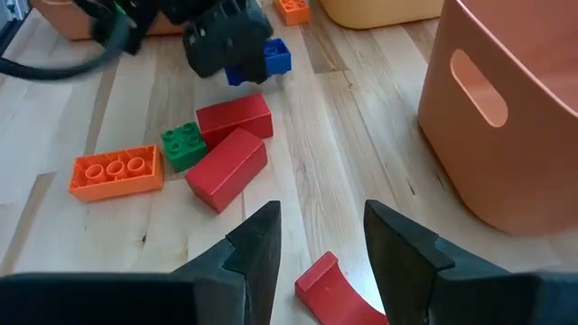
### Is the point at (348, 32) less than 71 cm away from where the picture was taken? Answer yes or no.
yes

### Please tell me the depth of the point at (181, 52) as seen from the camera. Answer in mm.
350 mm

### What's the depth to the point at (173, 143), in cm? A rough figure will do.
24 cm

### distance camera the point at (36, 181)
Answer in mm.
248 mm

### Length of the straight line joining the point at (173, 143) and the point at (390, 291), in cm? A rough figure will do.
21 cm

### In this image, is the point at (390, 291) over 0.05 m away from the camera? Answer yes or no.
yes

